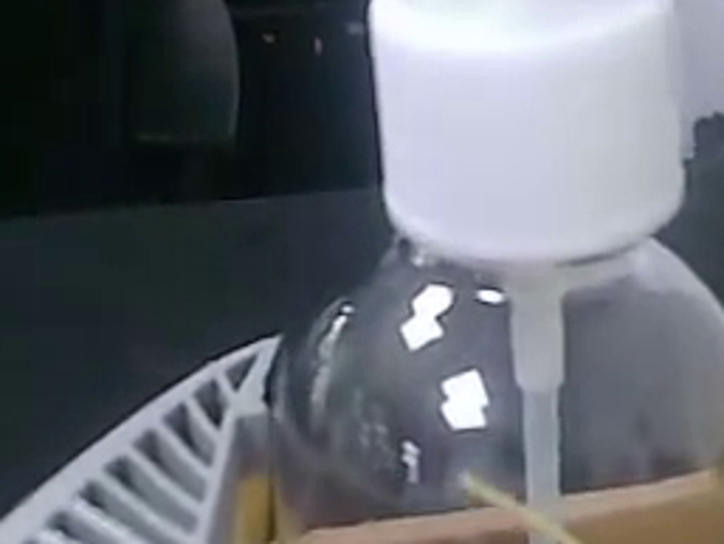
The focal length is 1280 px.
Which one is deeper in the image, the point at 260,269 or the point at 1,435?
point at 260,269

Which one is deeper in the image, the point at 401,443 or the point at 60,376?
point at 60,376

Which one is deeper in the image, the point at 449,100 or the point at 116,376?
point at 116,376

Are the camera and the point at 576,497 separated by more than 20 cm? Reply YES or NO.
NO

